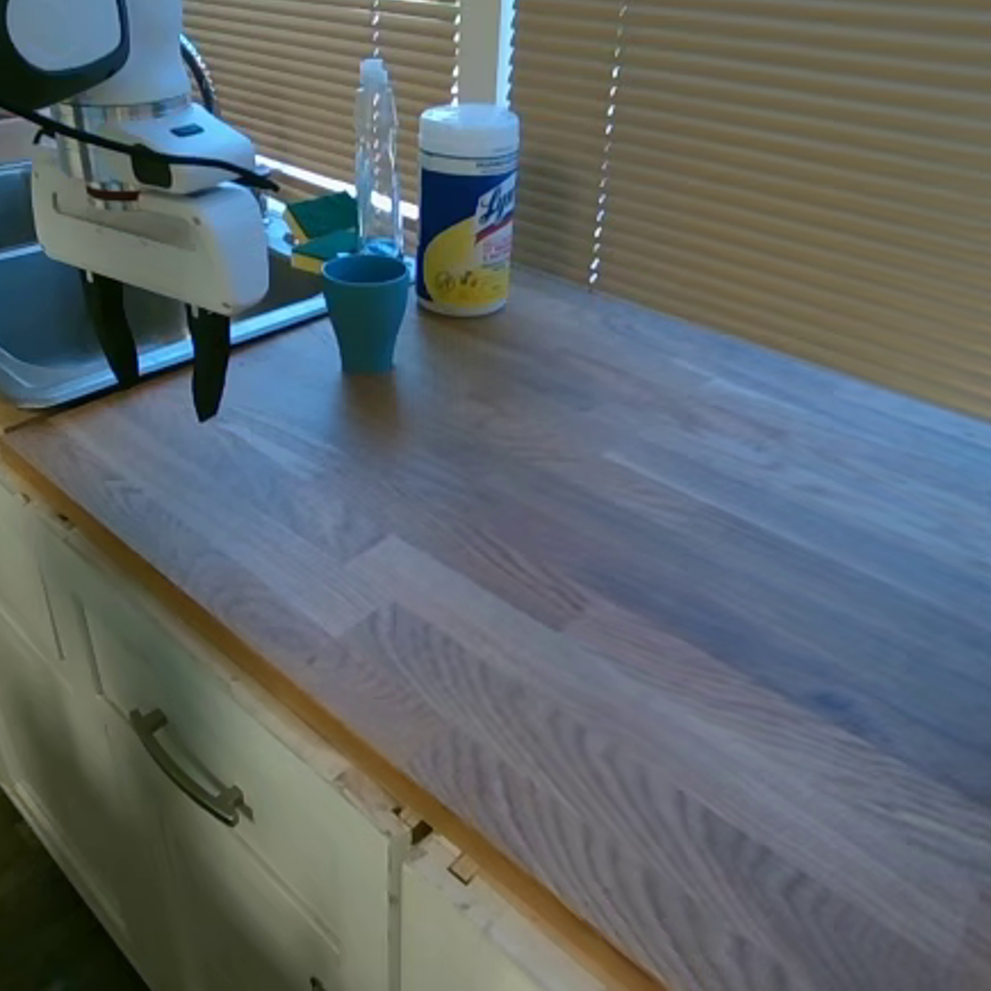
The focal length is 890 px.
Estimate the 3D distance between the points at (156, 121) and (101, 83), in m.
0.05
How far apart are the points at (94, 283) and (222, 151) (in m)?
0.17
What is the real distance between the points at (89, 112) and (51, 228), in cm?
13.6
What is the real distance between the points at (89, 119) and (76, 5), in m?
0.08
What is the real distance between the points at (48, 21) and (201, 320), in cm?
20.3
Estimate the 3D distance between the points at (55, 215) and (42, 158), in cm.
3.9
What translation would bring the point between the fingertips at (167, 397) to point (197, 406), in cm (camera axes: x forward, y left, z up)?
-3.5, -3.0, -0.8
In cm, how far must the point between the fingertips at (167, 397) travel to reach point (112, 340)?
5.8
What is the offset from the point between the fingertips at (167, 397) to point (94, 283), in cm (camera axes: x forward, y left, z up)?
-2.7, 4.6, 8.1
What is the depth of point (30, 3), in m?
0.43
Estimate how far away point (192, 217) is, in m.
0.54
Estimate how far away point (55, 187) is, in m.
0.62
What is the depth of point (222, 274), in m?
0.55
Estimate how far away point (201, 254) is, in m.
0.56
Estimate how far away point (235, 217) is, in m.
0.54
